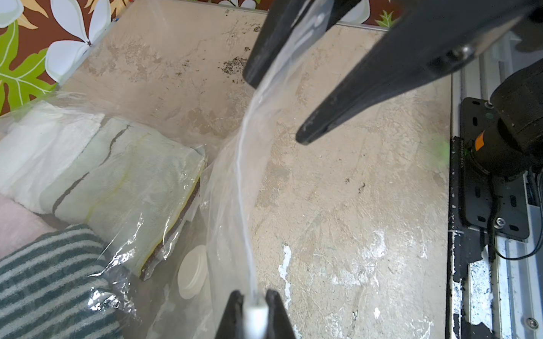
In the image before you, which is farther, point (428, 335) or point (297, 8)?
point (428, 335)

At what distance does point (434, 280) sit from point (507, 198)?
0.483 feet

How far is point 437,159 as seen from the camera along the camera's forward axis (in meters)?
0.390

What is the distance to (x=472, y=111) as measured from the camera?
1.352 feet

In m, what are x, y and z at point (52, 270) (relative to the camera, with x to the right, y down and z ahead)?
(-0.254, 0.109, 0.284)

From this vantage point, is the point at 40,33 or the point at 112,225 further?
the point at 40,33

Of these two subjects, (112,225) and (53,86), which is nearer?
(112,225)

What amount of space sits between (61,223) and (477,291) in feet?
1.747

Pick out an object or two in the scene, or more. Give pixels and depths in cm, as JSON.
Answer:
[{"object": "small white slider", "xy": [255, 326], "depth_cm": 7.9}]

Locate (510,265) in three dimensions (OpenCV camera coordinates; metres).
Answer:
(0.284, 0.107, 0.326)

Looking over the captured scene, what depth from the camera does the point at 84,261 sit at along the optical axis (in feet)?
0.991

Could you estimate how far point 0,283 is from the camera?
26.6cm

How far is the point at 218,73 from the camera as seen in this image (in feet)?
1.581

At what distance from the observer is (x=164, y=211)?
1.181 ft

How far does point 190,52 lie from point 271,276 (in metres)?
0.432

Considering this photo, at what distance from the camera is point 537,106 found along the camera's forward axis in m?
0.266

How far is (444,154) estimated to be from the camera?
15.47 inches
